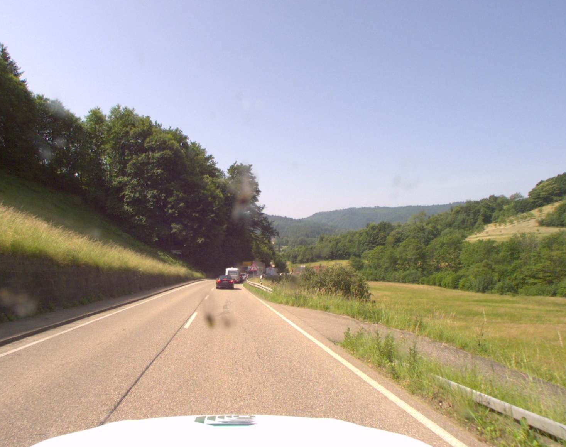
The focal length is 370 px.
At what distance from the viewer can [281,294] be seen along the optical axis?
19659 mm

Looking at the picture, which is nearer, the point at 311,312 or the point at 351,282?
the point at 311,312

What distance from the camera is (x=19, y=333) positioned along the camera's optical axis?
7944 mm

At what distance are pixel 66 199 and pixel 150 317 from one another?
64951 mm

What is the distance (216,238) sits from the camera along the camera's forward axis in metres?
73.3

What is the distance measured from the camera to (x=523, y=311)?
67640 millimetres

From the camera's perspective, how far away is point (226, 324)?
34.9ft

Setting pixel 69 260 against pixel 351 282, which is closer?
pixel 69 260

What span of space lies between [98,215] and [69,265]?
197ft

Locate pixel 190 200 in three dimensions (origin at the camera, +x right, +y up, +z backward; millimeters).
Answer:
(-17377, 4293, -68770)

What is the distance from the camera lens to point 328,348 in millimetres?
7430

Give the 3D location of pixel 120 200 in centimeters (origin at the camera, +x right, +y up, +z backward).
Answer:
(-3213, 463, -7070)

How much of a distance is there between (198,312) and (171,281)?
30.8 m

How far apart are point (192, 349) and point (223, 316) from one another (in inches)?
237

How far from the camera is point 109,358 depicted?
5.98 meters

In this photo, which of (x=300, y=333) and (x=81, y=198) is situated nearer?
(x=300, y=333)

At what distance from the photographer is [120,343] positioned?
7.35m

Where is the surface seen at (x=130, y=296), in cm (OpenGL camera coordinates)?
(-929, -431, -2127)

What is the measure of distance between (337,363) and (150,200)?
6660 cm

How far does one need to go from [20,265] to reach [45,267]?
1646 millimetres

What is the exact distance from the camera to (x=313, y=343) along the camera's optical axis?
317 inches

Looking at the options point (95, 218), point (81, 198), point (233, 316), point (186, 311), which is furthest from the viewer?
point (81, 198)

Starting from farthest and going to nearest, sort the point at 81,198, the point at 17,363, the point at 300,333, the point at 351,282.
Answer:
the point at 81,198 → the point at 351,282 → the point at 300,333 → the point at 17,363
